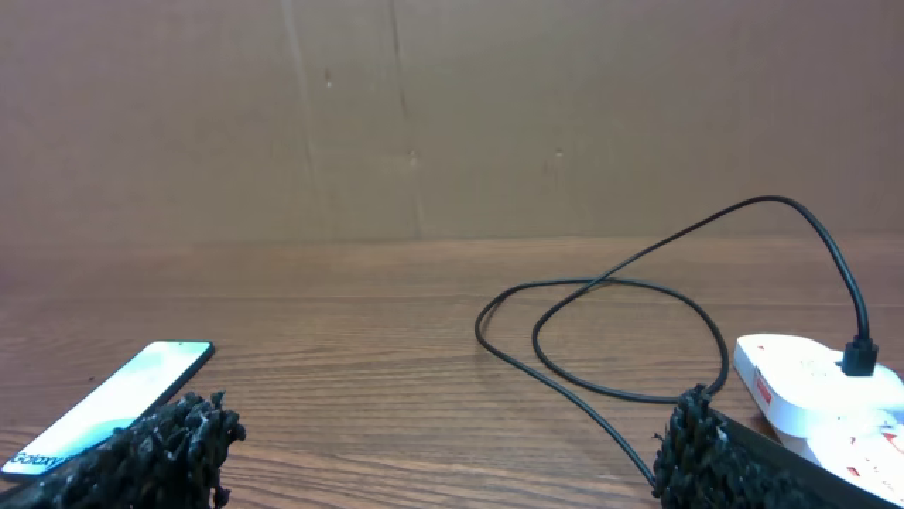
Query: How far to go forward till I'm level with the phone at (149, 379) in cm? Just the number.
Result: 25.2
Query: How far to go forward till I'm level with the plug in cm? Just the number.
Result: 13.9
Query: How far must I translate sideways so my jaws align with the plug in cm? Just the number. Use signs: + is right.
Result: 23.2
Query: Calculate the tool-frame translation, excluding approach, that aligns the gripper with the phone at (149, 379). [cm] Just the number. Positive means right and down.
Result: [-27.1, 20.3]
